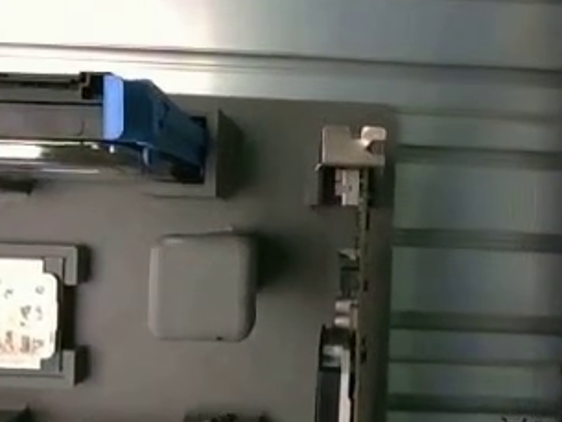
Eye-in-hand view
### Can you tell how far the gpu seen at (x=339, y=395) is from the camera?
26.5 cm

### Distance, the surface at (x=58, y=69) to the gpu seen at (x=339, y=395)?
20.7 cm

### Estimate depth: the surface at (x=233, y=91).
35.0 cm

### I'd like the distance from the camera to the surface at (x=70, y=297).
34.6 cm

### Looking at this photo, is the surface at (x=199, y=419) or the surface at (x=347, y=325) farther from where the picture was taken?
the surface at (x=199, y=419)

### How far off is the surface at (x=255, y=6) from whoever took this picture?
35.0 cm

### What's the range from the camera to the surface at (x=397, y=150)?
34.6 cm

